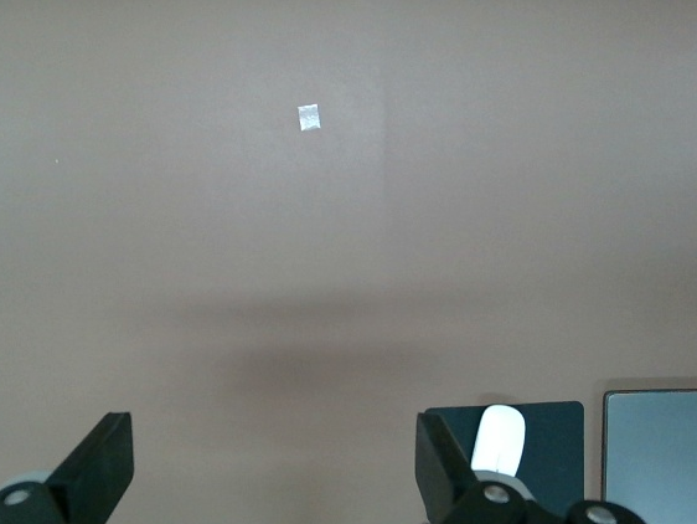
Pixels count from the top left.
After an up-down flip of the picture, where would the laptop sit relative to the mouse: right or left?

right

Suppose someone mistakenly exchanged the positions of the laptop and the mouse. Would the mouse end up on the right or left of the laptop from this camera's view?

right

